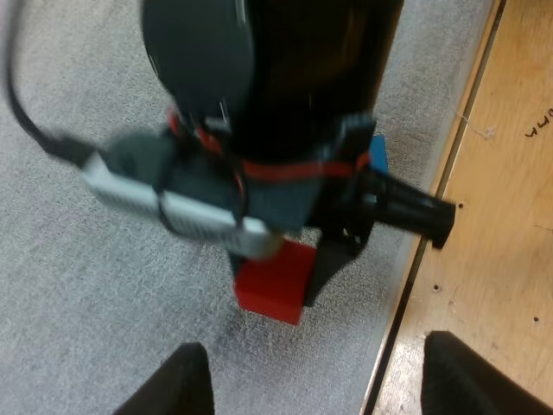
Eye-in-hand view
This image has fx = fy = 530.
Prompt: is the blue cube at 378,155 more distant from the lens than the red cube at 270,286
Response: yes

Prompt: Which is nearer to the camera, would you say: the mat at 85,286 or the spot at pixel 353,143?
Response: the spot at pixel 353,143

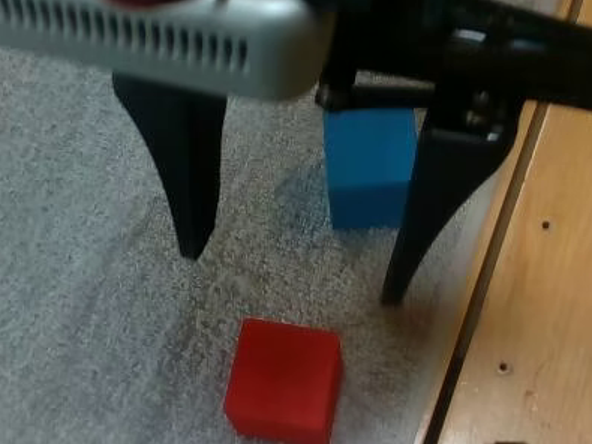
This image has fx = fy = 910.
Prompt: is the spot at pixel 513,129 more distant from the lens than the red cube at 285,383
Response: no

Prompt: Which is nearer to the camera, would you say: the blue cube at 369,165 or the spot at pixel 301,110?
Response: the blue cube at 369,165

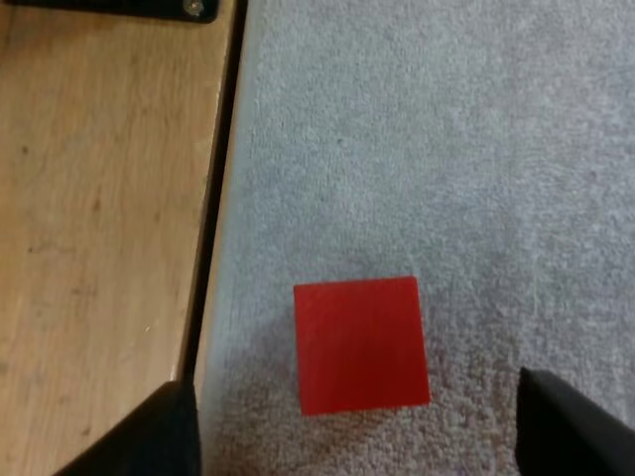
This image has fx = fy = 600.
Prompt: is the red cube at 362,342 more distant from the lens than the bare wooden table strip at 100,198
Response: no

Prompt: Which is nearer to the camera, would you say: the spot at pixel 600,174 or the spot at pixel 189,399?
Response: the spot at pixel 189,399

